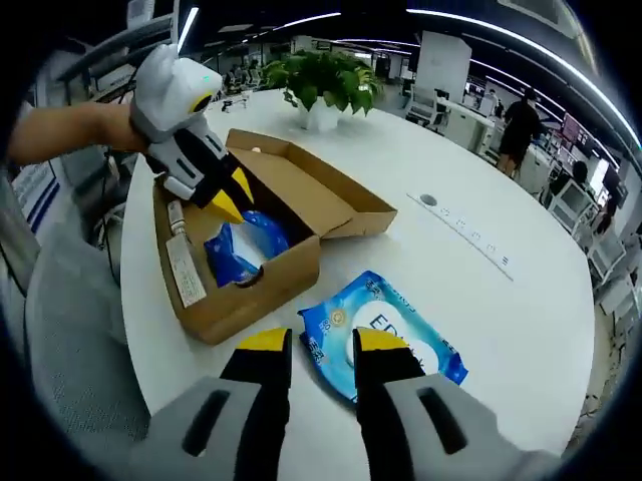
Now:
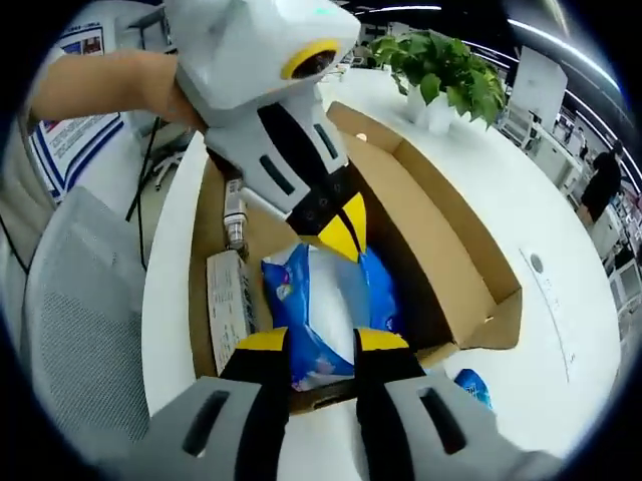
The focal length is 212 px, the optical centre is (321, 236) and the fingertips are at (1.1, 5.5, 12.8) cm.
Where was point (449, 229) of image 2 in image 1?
[323, 187]
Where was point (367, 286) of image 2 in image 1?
[267, 236]
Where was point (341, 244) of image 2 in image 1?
[228, 207]
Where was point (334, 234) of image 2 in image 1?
[222, 201]
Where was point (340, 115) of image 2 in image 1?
[237, 138]
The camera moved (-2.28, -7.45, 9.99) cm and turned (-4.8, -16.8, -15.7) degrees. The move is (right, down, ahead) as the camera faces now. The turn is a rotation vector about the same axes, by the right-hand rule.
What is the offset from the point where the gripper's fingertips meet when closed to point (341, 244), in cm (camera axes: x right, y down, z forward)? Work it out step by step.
Same point in image 1: (228, 207)
Lens distortion: too large to triangulate
Depth by eye: about 13.7 cm
Right of the camera = (x - centre x) * depth / focal length = (341 - 321) * 13.7 / 212 = 1.3 cm
Down from the camera = (y - centre y) * depth / focal length = (244 - 236) * 13.7 / 212 = 0.5 cm
From the fingertips = (right, down, depth) - fingertips = (1.3, 0.5, 13.7) - (1.1, 5.5, 12.8) = (0.2, -5.0, 0.9) cm
Between the fingers? no
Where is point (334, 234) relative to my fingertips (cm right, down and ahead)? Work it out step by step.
Same point in image 1: (222, 201)
Lens distortion: too large to triangulate
Depth by eye: about 13.3 cm
Right of the camera = (x - centre x) * depth / focal length = (334 - 321) * 13.3 / 212 = 0.8 cm
Down from the camera = (y - centre y) * depth / focal length = (234 - 236) * 13.3 / 212 = -0.1 cm
From the fingertips = (right, down, depth) - fingertips = (0.8, -0.1, 13.3) - (1.1, 5.5, 12.8) = (-0.3, -5.6, 0.5) cm
Between the fingers? no
